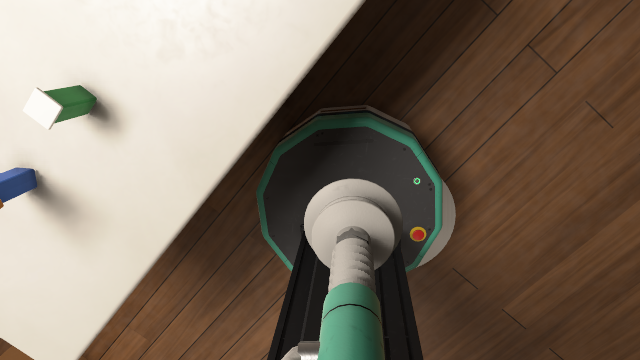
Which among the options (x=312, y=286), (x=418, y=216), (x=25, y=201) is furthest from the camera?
(x=418, y=216)

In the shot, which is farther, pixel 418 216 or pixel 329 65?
pixel 329 65

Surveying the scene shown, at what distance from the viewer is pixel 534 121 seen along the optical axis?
1329mm

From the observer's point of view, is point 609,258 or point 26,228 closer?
point 26,228

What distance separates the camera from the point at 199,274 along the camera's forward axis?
1629 millimetres

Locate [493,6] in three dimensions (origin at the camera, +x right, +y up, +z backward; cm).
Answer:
(51.6, 51.6, -123.2)

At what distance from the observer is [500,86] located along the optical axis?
1.304m

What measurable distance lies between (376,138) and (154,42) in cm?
65.2

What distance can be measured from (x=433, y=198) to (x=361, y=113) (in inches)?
12.51

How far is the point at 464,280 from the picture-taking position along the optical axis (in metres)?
1.537

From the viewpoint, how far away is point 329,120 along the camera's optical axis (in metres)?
1.144

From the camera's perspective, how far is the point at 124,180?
0.724m

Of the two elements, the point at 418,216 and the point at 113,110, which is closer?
the point at 113,110

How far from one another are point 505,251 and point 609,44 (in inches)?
28.88

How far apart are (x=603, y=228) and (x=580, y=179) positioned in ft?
0.678

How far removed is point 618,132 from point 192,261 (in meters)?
1.548

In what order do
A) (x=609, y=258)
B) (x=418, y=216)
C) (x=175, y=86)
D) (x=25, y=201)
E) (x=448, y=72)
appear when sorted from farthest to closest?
(x=609, y=258)
(x=448, y=72)
(x=418, y=216)
(x=25, y=201)
(x=175, y=86)

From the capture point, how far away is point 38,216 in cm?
76.3

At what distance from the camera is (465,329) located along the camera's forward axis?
5.269 feet

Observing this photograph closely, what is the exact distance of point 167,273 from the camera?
64.57 inches

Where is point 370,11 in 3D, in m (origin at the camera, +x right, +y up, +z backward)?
(0.154, 0.514, -1.265)

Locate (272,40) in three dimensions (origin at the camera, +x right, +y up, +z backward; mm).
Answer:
(-72, 211, -626)

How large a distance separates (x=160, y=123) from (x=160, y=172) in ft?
0.283
